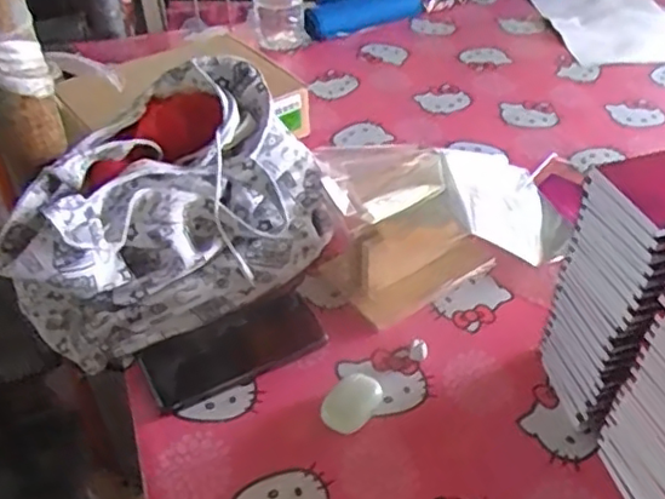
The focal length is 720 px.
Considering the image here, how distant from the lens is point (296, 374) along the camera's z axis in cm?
66.0

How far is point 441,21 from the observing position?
123.8 cm

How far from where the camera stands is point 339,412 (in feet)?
1.974

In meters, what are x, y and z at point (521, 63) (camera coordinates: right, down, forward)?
(0.297, -0.291, 1.109)

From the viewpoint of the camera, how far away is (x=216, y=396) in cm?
64.3

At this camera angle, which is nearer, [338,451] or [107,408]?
[338,451]

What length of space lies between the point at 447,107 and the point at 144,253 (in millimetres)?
525

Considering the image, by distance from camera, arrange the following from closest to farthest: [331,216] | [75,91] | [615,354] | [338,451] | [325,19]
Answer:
[615,354] → [338,451] → [331,216] → [75,91] → [325,19]

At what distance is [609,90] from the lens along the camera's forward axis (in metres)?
1.045

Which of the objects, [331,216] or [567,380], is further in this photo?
[331,216]

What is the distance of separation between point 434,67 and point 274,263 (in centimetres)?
53.5

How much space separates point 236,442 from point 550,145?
23.03 inches

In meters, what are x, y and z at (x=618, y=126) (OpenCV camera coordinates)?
(0.398, -0.171, 0.974)

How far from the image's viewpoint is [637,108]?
100.2cm

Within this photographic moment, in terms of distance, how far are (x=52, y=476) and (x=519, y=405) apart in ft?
3.957

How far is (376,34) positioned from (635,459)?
2.763ft

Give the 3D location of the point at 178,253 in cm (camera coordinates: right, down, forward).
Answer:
(-14.1, 0.4, 67.0)

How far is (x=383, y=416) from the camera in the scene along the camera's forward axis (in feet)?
2.038

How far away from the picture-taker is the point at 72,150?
0.690 metres

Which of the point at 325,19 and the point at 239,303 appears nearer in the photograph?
the point at 239,303

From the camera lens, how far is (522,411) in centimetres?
62.1

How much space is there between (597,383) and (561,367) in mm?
58

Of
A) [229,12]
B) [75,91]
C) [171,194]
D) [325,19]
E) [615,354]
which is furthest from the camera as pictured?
[229,12]
